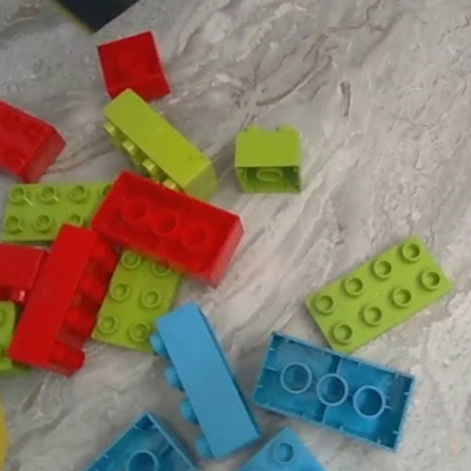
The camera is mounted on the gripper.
Query: Turning the photo upside down by flipping it top to bottom, on which side would the blue brick at pixel column 335, row 391 appear, right or left?
Result: Right
Query: From the camera's viewpoint, on which side of the lime green lego at pixel column 400, row 283 is the red lego at pixel column 19, row 144 not located: left or right?
Result: Right
Query: To move the blue brick at pixel column 335, row 391 toward the frame edge it is already nearest, should the wrist yaw left or right?
Result: Left
Query: Is the lime green lego at pixel column 400, row 283's pixel column index in the image higher than the red lego at pixel column 19, row 144's?
Result: Yes
Query: If the photo were read like a map with north at the top, which of the lime green lego at pixel column 400, row 283 or the blue brick at pixel column 335, row 391 would be further south?
Result: The blue brick
Query: With a gradient filter shading the upper part of the frame, which of the lime green lego at pixel column 400, row 283 or the blue brick at pixel column 335, row 391 receives heavier shading?
Result: The lime green lego
